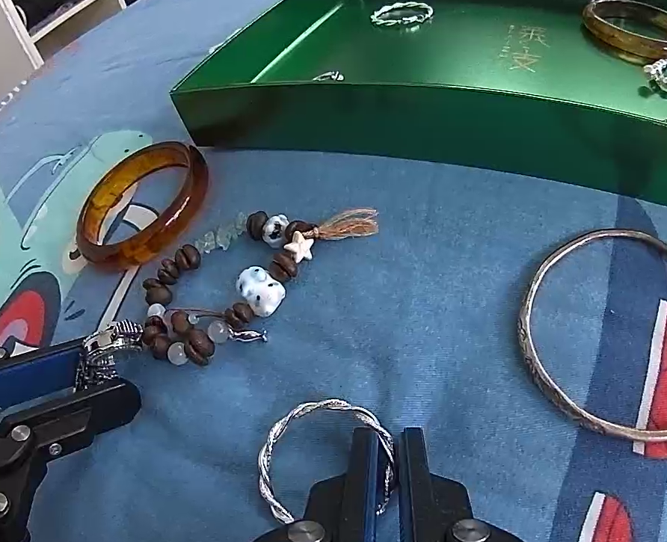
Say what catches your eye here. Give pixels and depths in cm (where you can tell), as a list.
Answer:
- shallow shiny green rectangular tray [452,118]: 15.5 cm
- sliding clasp [627,335]: 11.3 cm
- slim amber-brown bangle [638,30]
- small twisted silver bracelet [403,15]
- twisted silver wire bangle [317,454]

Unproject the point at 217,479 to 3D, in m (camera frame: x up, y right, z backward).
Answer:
(-0.061, -0.036, -0.125)

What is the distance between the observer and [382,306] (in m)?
0.143

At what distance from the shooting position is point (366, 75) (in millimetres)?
229

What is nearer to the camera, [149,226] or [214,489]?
[214,489]

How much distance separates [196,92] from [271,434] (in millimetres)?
153

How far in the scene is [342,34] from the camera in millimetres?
273

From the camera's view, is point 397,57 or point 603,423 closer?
point 603,423

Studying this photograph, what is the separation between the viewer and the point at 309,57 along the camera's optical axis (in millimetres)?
259

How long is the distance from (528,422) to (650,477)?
0.127 feet

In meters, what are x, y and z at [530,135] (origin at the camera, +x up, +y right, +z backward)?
(0.049, 0.067, -0.145)

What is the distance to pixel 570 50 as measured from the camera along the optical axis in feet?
0.691

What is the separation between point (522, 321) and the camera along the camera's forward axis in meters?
0.123

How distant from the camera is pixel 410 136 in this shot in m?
0.170

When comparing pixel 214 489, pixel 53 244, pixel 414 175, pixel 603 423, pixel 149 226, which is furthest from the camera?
pixel 53 244

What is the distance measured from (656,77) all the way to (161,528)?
283 millimetres

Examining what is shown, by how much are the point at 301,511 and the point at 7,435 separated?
97 mm

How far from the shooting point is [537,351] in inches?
4.68
